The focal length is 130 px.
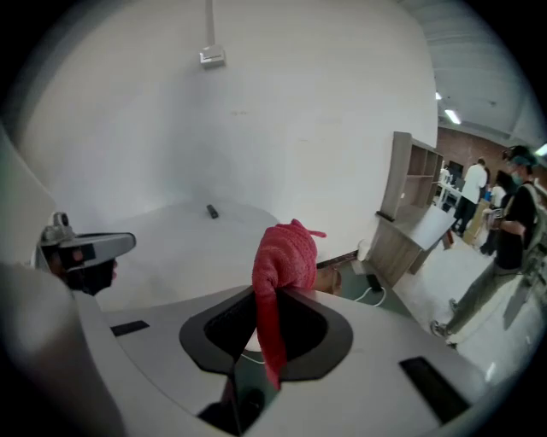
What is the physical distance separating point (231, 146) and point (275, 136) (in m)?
0.18

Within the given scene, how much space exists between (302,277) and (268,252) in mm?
37

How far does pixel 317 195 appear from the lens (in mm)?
645

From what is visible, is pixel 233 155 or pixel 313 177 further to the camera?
pixel 313 177

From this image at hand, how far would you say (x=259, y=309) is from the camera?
0.287ft

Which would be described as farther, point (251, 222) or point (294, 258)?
point (251, 222)

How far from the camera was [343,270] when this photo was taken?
89.7 cm

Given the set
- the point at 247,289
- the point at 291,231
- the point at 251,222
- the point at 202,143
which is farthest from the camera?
the point at 202,143

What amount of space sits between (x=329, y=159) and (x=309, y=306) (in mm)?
651

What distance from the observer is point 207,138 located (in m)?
0.42

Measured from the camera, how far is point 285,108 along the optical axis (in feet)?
1.36

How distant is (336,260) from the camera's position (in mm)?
947

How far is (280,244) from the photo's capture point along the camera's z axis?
4.24 inches

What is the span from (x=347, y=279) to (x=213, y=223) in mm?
984

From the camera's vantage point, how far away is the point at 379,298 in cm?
67.3

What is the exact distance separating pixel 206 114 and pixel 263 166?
12.12 inches

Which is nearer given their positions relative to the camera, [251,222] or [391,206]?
[251,222]

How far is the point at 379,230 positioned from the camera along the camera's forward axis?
848 millimetres

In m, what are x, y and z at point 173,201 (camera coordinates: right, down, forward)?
(-0.465, -0.091, 0.516)

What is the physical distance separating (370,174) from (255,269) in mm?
863

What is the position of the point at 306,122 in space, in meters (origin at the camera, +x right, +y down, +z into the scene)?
(0.144, -0.411, 0.455)

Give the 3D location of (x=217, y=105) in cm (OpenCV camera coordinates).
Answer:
(-20.3, -43.0, 36.5)

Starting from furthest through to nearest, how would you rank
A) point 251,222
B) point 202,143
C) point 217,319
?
point 202,143
point 251,222
point 217,319
